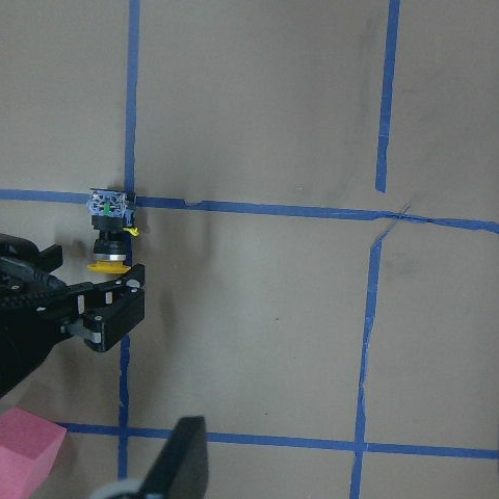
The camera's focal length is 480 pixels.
Input: Is the pink cube at (19, 444) less than 0.7 m away from the gripper tips or not?
Output: Yep
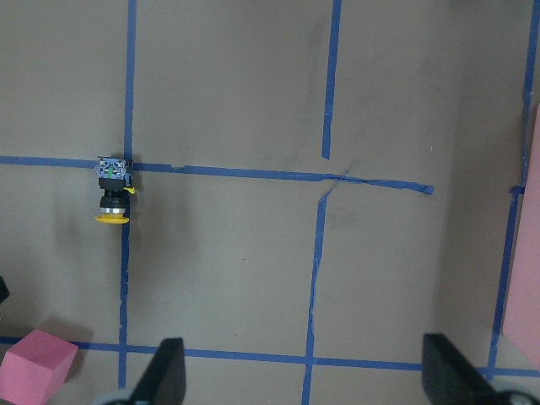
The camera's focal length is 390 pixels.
Input: Is the pink cube at (35, 367) less than 1.1 m away from the gripper tips or not?
Output: Yep
